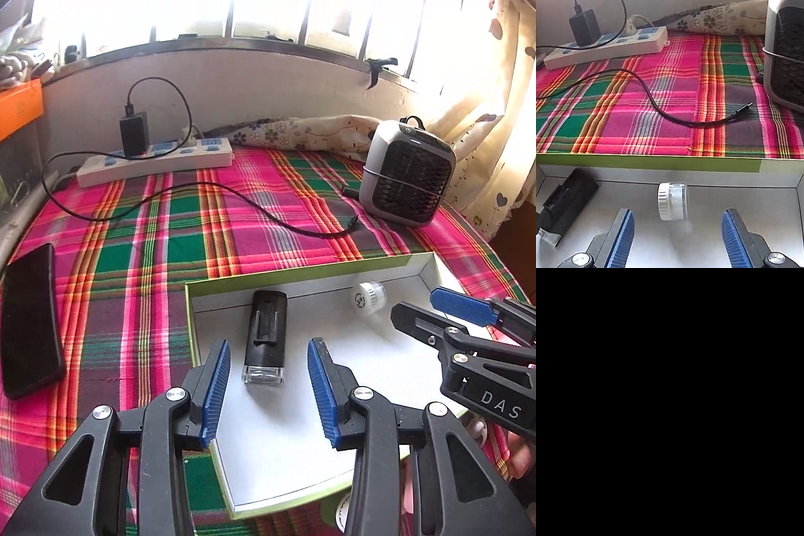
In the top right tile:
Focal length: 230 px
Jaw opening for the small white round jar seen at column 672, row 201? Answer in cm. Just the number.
1.9
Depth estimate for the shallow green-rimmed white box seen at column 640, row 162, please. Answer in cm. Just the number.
16.9
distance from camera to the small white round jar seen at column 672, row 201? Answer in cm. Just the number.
14.9
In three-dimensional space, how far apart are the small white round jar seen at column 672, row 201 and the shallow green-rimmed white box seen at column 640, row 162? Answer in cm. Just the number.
4.0
